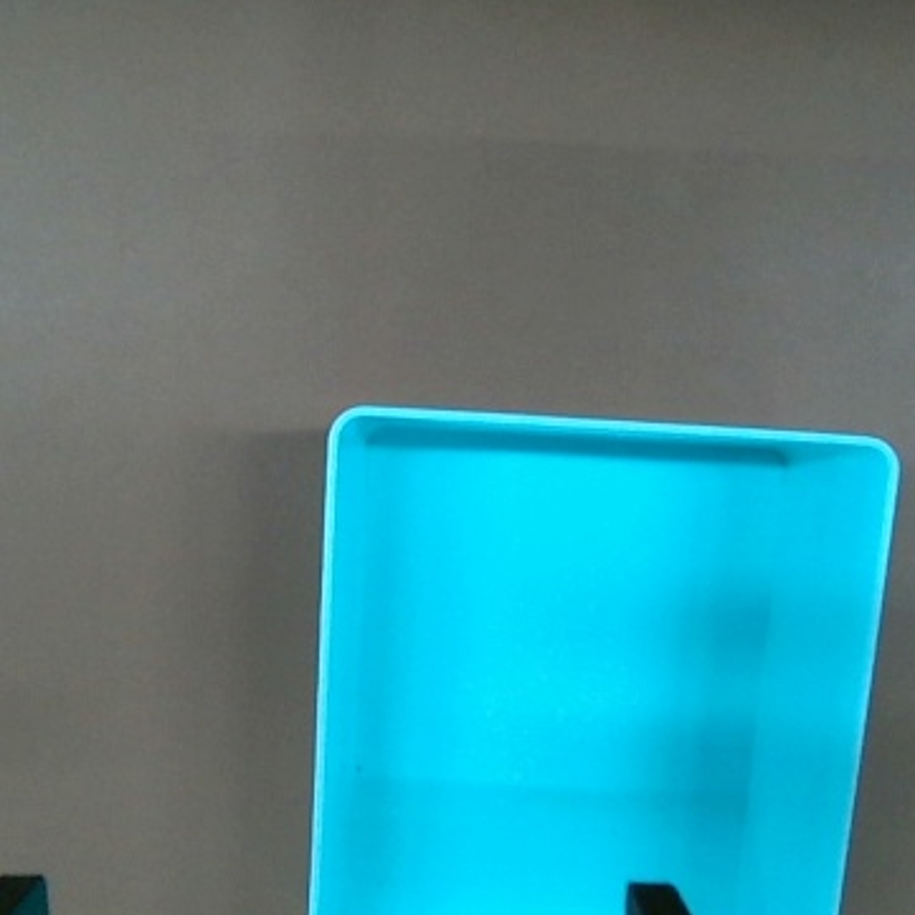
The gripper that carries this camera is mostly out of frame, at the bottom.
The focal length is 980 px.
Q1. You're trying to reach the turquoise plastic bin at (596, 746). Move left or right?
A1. Right.

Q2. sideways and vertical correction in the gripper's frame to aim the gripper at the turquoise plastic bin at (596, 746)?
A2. Right 11.5 cm and down 9.1 cm.

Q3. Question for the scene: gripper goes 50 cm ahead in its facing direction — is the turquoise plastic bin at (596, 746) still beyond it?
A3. No.

